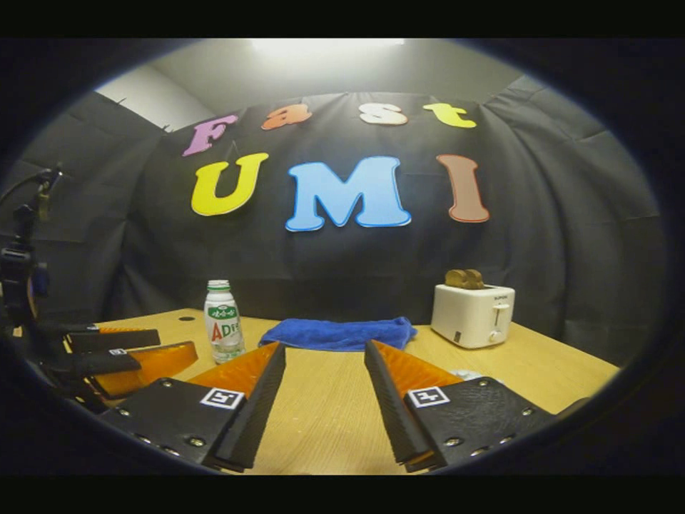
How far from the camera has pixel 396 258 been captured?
646 millimetres

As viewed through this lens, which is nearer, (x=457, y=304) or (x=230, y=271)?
(x=457, y=304)

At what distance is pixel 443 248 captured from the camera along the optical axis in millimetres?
628

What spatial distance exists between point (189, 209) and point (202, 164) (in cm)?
23.6

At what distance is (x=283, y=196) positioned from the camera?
0.695m

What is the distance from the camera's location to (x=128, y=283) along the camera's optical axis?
0.532 meters

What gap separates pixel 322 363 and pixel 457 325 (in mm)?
328

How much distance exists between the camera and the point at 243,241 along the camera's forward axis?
71.2cm

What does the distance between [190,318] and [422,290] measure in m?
0.765

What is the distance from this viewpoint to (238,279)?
0.710 metres

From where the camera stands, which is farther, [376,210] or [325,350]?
[376,210]

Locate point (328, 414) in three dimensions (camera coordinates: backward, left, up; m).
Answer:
(-0.206, 0.008, -0.229)

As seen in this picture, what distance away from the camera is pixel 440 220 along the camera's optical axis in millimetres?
630

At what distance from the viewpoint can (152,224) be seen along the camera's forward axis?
0.588m

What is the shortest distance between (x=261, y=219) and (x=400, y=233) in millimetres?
465

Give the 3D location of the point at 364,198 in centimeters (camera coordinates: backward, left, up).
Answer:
(-65.7, -7.3, 21.0)

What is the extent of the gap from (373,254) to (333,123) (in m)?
0.597

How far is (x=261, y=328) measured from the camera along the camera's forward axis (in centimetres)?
58.5

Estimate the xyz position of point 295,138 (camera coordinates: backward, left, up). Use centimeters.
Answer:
(-69.7, 15.6, 53.1)

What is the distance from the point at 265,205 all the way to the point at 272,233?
121mm
